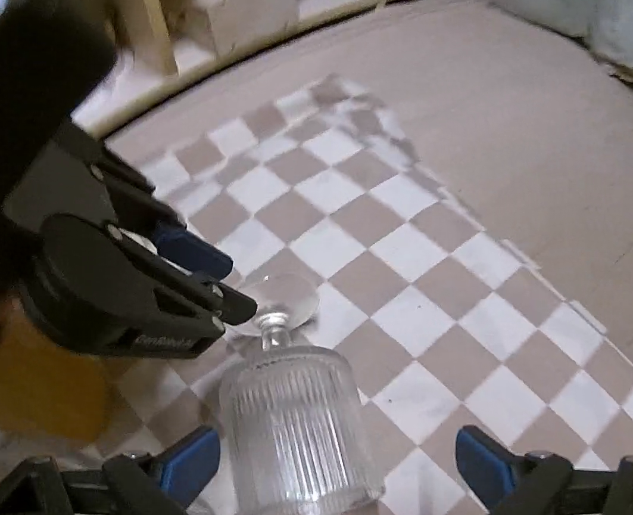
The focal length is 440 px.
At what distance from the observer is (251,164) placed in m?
0.365

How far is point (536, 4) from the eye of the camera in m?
0.606

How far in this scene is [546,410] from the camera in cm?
23.5

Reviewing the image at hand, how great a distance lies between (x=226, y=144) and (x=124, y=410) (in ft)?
0.883

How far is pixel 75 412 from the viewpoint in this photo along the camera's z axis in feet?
0.726

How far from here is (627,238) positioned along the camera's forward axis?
1.322 ft

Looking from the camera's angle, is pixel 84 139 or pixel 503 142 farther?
pixel 503 142

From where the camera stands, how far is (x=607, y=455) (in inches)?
8.38

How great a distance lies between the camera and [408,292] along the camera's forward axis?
0.288 metres

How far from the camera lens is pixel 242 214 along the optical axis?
0.334 meters

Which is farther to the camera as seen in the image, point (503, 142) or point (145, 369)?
point (503, 142)

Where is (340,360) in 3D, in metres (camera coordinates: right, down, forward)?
(0.012, 0.051, 0.215)

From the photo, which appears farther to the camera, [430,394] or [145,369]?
[145,369]

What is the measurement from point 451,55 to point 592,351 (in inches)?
18.51

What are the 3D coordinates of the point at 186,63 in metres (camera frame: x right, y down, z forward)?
(-0.166, -0.252, 0.515)

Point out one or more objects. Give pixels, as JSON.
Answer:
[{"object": "ribbed glass cup", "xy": [299, 439]}]

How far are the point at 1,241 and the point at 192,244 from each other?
0.120 m

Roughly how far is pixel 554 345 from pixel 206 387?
22.7 centimetres
